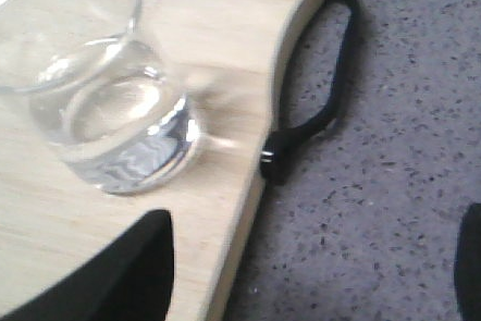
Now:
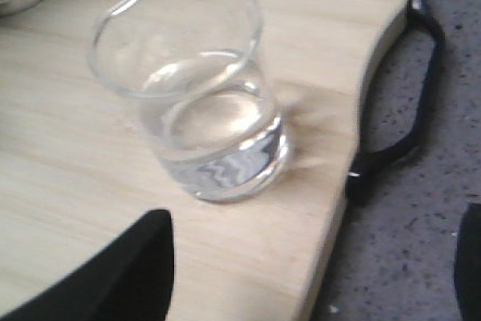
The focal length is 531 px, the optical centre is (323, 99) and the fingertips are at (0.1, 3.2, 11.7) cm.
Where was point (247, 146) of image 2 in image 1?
[153, 133]
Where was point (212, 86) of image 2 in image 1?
[96, 72]
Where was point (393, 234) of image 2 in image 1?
[312, 209]
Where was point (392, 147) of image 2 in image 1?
[308, 123]
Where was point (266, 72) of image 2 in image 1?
[162, 54]
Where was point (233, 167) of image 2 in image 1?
[140, 156]
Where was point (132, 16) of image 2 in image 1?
[11, 8]
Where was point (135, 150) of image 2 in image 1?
[38, 148]
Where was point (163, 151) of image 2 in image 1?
[65, 146]
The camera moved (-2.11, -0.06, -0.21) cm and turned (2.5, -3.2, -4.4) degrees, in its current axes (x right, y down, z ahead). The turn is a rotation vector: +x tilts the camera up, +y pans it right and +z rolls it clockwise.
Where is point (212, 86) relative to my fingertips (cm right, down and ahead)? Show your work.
Match in image 1: (96, 72)
Lens distortion: small
Without the rotation = (96, 72) rotated by (-2.5, 3.2, 4.4) degrees = (132, 80)
Shift in x = 132 - 212 = -80 px
Pixels from centre = 132 - 323 = -191 px
Depth = (focal length * move right - pixels from centre * move ahead) / shift = (531 * (-2.11) - (-191) * (-0.21)) / (-80) = (-1120.41 - 40.11) / (-80) = -1160.52 / (-80) = 14.5 cm
Right of the camera = (x - centre x) * depth / focal length = (212 - 323) * 14.5 / 531 = -3.0 cm
Down from the camera = (y - centre y) * depth / focal length = (86 - 99) * 14.5 / 531 = -0.4 cm
From the fingertips = (right, down, depth) - fingertips = (-3.0, -0.4, 14.5) - (0.1, 3.2, 11.7) = (-3.1, -3.6, 2.8) cm
Between the fingers? no
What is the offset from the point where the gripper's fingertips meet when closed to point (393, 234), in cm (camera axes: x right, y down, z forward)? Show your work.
Match in image 1: (312, 209)
Lens distortion: small
Without the rotation = (312, 209) rotated by (-2.5, 3.2, 4.4) degrees = (332, 233)
Shift in x = 332 - 393 = -61 px
Pixels from centre = 332 - 323 = 9 px
Depth = (focal length * move right - pixels from centre * move ahead) / shift = (531 * (-2.11) - 9 * (-0.21)) / (-61) = (-1120.41 - (-1.89)) / (-61) = -1118.52 / (-61) = 18.3 cm
Right of the camera = (x - centre x) * depth / focal length = (393 - 323) * 18.3 / 531 = 2.4 cm
Down from the camera = (y - centre y) * depth / focal length = (234 - 99) * 18.3 / 531 = 4.7 cm
From the fingertips = (right, down, depth) - fingertips = (2.4, 4.7, 18.3) - (0.1, 3.2, 11.7) = (2.3, 1.5, 6.6) cm
Between the fingers? no
